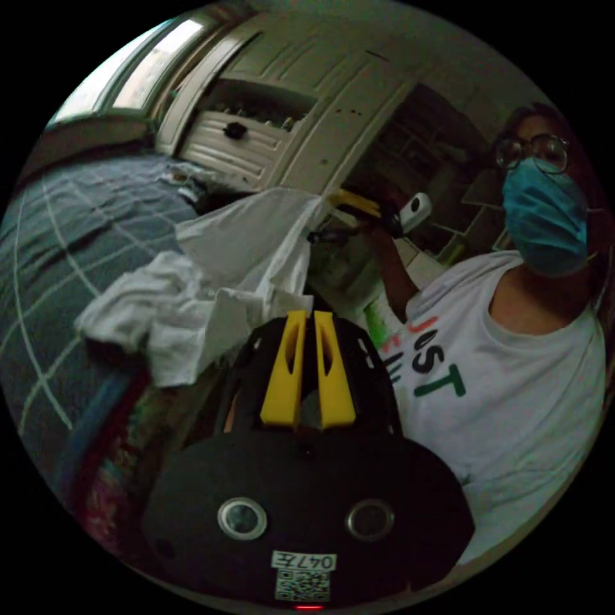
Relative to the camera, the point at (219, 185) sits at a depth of 58.9 cm.
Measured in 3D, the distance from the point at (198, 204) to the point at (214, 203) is 6.9 cm.
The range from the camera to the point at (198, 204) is 58.6 cm.
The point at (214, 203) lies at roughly 62.2 cm from the camera.
